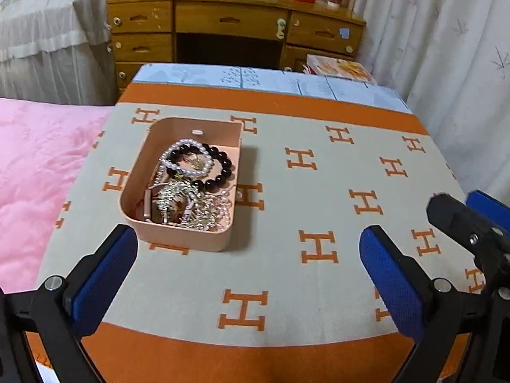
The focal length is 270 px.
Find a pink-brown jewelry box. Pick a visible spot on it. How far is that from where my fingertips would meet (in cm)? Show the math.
Where the fingertips would meet: pixel (244, 221), depth ≈ 13.1 cm
Pink-brown jewelry box: pixel (224, 135), depth ≈ 38.9 cm
Ahead = object depth − fingertip depth = 38.9 − 13.1 = 25.8 cm
Right of the fingertips ≈ -3.0 cm
Down from the fingertips ≈ -6.0 cm
Straight-line distance = √(ahead² + right² + down²) = √(25.8² + (-3.0)² + (-6.0)²) = 26.7 cm
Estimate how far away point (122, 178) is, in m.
0.342
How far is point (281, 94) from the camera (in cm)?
54.2
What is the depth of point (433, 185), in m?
0.383
